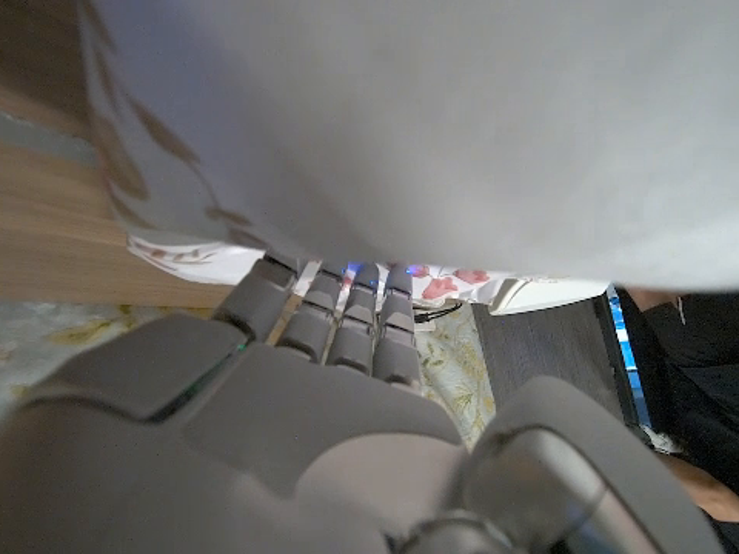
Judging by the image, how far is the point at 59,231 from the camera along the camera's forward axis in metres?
0.205

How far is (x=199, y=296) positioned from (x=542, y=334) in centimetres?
187.4

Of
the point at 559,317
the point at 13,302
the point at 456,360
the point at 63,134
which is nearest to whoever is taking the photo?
the point at 63,134

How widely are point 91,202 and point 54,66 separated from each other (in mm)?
86

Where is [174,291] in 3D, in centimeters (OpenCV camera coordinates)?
(-18.8, 1.4, 33.6)

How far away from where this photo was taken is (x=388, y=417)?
0.064 m

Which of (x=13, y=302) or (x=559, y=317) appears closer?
(x=13, y=302)

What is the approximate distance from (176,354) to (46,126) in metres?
0.129

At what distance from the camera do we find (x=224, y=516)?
0.152 ft

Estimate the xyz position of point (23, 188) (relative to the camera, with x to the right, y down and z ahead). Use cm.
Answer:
(-16.1, -3.8, 16.6)

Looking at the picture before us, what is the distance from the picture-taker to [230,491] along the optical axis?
4.9 cm

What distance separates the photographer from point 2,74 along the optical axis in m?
0.113

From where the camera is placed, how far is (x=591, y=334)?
1.657 m

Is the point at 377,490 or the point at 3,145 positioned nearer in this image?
the point at 377,490

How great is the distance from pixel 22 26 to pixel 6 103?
0.037 meters

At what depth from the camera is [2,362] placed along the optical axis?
0.955 ft

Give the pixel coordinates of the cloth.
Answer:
[498,125]

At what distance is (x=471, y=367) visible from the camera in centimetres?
95.9
